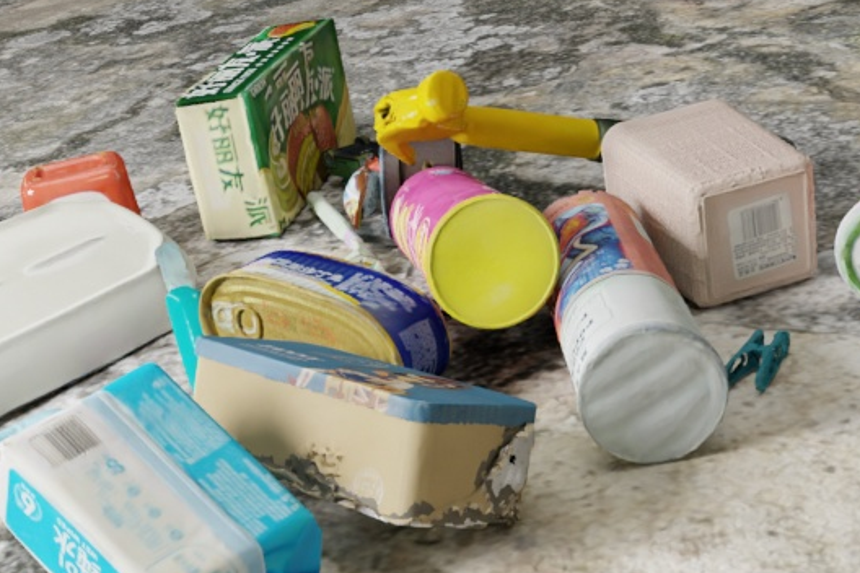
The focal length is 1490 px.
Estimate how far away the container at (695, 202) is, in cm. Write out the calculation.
Edges: (604, 186), (814, 186)
Actual size parallel to the image plane ≈ 12.5 cm
Apparent size = 814 - 604 = 210 px
Distance = focal length × actual size / apparent size = 1490 × 12.5 / 210 = 88.7 cm
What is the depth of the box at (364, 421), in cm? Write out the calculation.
Edges: (191, 393), (526, 480)
Actual size parallel to the image plane ≈ 16.5 cm
Apparent size = √((526 - 191)² + (480 - 393)²) = 346 px
Distance = focal length × actual size / apparent size = 1490 × 16.5 / 346 = 71.1 cm
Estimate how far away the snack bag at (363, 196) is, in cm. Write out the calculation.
Edges: (375, 156), (357, 228)
Actual size parallel to the image plane ≈ 5.4 cm
Apparent size = √((375 - 357)² + (228 - 156)²) = 74 px
Distance = focal length × actual size / apparent size = 1490 × 5.4 / 74 = 108.7 cm
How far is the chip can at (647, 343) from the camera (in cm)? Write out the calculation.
Edges: (592, 190), (667, 461)
Actual size parallel to the image plane ≈ 15.0 cm
Apparent size = √((667 - 592)² + (461 - 190)²) = 281 px
Distance = focal length × actual size / apparent size = 1490 × 15.0 / 281 = 79.5 cm
